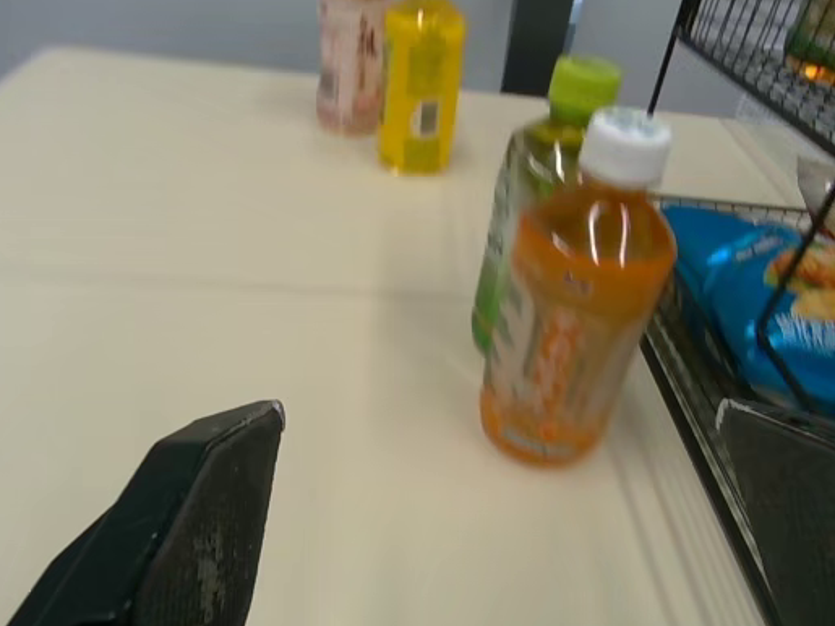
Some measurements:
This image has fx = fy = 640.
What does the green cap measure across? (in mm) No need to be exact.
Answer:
28
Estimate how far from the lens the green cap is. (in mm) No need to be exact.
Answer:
268
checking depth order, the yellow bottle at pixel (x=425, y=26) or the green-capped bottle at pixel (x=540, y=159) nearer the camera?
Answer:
green-capped bottle
